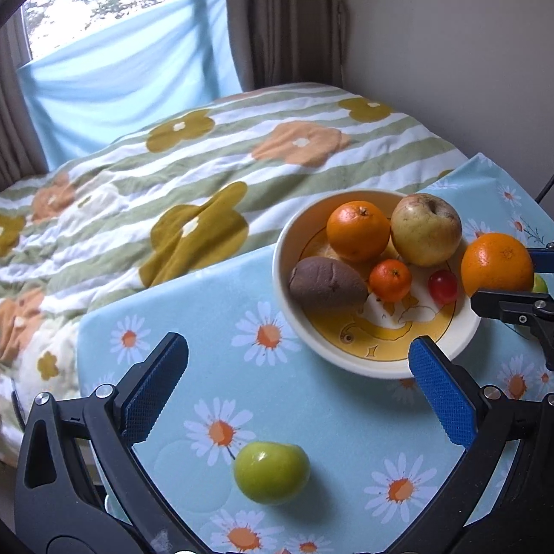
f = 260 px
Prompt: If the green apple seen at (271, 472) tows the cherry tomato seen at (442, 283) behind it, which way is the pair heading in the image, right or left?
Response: left

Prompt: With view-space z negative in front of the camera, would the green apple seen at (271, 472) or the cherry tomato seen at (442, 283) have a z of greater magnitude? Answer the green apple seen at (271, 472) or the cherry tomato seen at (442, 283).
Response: the cherry tomato

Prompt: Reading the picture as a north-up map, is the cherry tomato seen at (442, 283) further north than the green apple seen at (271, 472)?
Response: yes

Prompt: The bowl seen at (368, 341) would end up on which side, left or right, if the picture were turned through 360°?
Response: right

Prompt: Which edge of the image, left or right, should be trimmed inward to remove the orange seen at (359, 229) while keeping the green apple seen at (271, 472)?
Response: right

